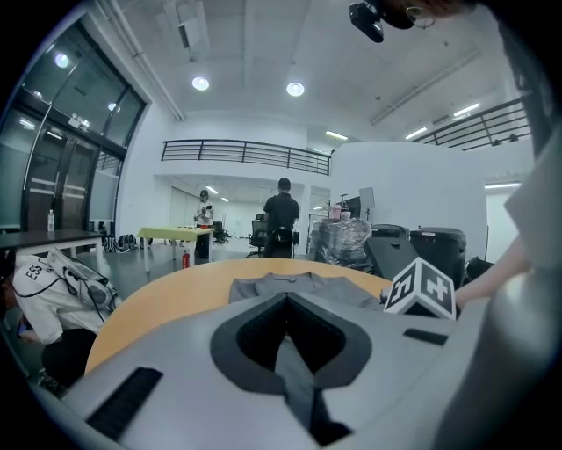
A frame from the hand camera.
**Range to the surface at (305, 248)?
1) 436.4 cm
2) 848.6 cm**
1

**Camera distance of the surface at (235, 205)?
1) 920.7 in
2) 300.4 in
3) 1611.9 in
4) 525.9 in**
2

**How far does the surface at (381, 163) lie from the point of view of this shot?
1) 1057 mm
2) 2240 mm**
2

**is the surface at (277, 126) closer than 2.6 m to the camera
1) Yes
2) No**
2

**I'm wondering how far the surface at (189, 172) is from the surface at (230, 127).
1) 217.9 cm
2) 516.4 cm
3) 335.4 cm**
1

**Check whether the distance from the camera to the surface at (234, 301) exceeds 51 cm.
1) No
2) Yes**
1

